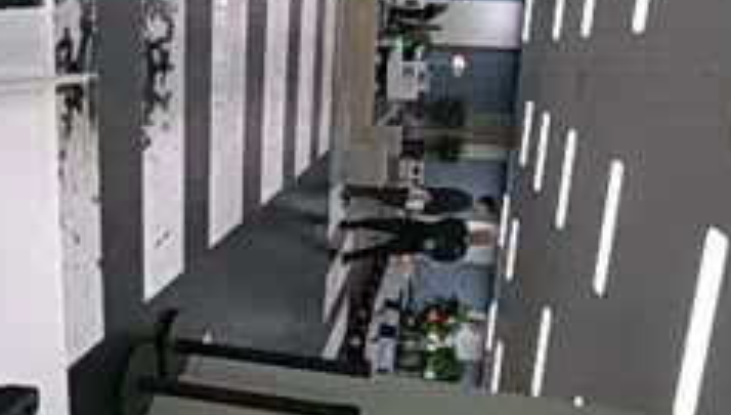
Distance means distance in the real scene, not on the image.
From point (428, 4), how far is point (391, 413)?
788.4 cm

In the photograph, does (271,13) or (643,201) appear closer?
(271,13)

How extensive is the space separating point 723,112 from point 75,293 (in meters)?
3.80

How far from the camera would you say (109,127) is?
216.1 centimetres

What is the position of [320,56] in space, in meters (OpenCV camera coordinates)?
(-0.388, -1.275, 5.607)

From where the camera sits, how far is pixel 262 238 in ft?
14.15

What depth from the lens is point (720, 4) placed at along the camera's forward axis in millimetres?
4415

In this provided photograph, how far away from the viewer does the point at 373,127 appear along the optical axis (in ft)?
27.62

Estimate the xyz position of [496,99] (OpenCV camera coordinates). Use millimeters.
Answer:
(2584, -2182, 13797)

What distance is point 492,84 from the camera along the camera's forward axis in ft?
45.04

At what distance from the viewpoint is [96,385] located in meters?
2.24

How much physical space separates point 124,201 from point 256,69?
1683 millimetres

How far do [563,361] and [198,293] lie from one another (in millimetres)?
5663

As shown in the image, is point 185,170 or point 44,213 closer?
point 44,213

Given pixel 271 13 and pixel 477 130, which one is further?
pixel 477 130

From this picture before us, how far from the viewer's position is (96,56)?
202.6cm

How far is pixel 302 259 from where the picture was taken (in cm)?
571.2

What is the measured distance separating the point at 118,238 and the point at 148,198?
26.8 cm

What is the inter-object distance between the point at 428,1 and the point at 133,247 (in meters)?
8.00

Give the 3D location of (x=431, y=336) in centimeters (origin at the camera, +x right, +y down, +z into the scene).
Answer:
(102.5, 207.3, 1095.3)

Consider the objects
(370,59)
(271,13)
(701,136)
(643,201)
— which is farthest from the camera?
(370,59)

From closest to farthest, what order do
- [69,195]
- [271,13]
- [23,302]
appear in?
[23,302], [69,195], [271,13]

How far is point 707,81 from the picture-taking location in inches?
176.20
